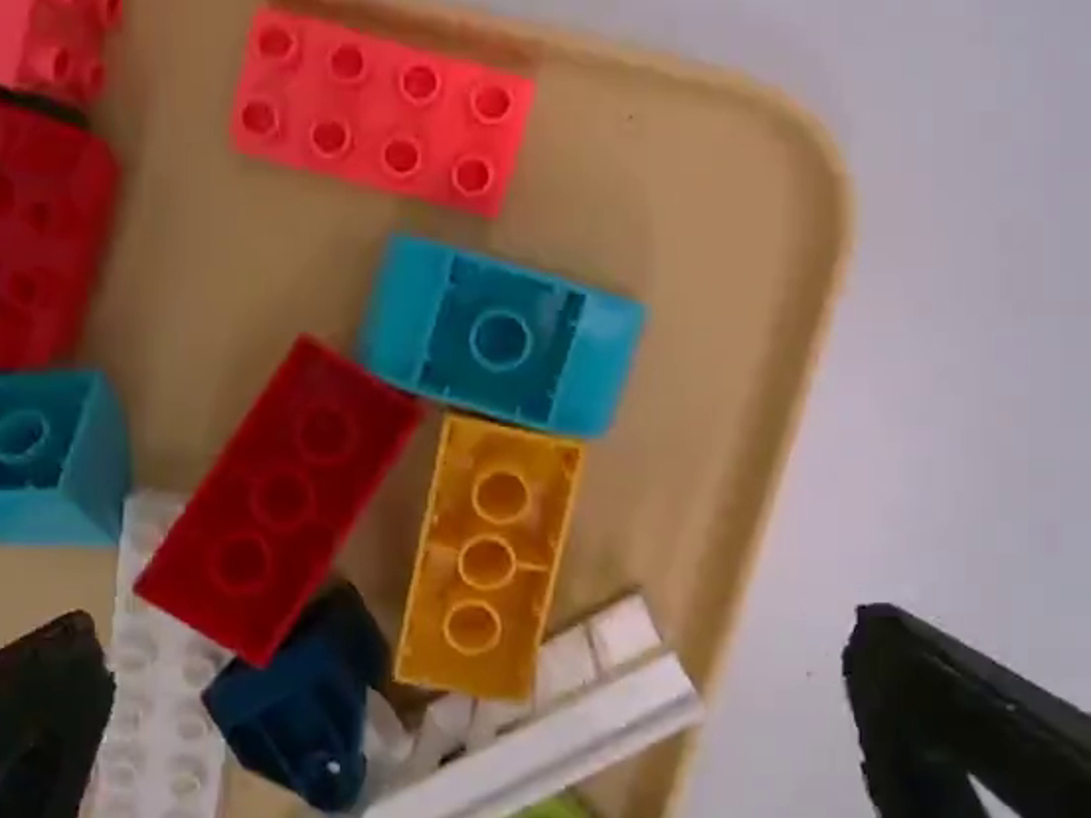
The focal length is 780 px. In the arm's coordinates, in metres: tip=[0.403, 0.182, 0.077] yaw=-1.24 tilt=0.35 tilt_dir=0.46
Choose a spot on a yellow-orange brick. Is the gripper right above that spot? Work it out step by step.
Yellow-orange brick: at (491, 558)
Where the gripper would land: (495, 486)
Error right in the picture ≈ -0.001 m
Error up in the picture ≈ -0.018 m
Picture right, in the arm's axes = (cos(yaw), sin(yaw)) = (cos(-1.24), sin(-1.24)) = (0.325, -0.946)
Picture up, in the arm's axes = (-sin(yaw), cos(yaw)) = (0.946, 0.325)
Move = error right · picture right + error up · picture up = -0.001 · (0.325, -0.946) + (-0.018) · (0.946, 0.325) = (-0.017, -0.005) m
Goal = tip + move = (0.403, 0.182) + (-0.017, -0.005) = (0.386, 0.177) m
Length of the move = √((-0.017)² + (-0.005)²) = 0.018 m
Lined up (within 0.02 m)? 0.018 < 0.02, so yes
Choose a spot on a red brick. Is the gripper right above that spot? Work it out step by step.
Red brick: at (384, 111)
Where the gripper would land: (495, 486)
Error right in the picture ≈ -0.025 m
Error up in the picture ≈ 0.085 m
Picture right, in the arm's axes = (cos(yaw), sin(yaw)) = (cos(-1.24), sin(-1.24)) = (0.325, -0.946)
Picture up, in the arm's axes = (-sin(yaw), cos(yaw)) = (0.946, 0.325)
Move = error right · picture right + error up · picture up = -0.025 · (0.325, -0.946) + 0.085 · (0.946, 0.325) = (0.072, 0.051) m
Goal = tip + move = (0.403, 0.182) + (0.072, 0.051) = (0.475, 0.233) m
Length of the move = √(0.072² + 0.051²) = 0.088 m
Lined up (within 0.02 m)? 0.088 ≥ 0.02, so no
